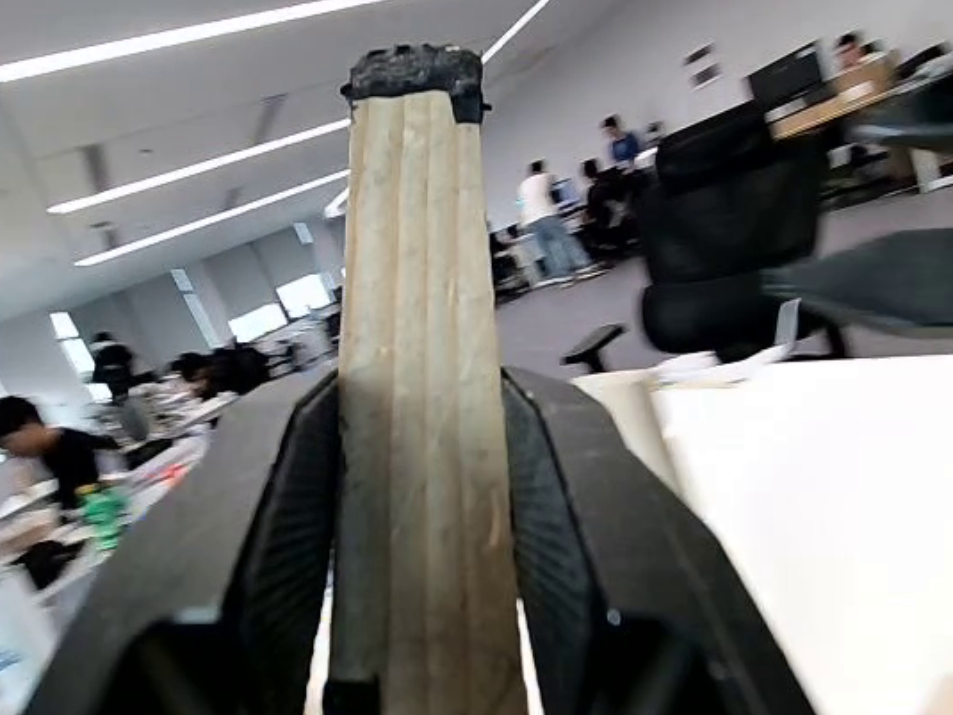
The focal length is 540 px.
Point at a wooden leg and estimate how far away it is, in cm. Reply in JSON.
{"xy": [419, 273], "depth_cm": 9.9}
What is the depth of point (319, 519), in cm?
7.5
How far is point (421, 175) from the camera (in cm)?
10.9
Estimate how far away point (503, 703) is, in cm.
7.2
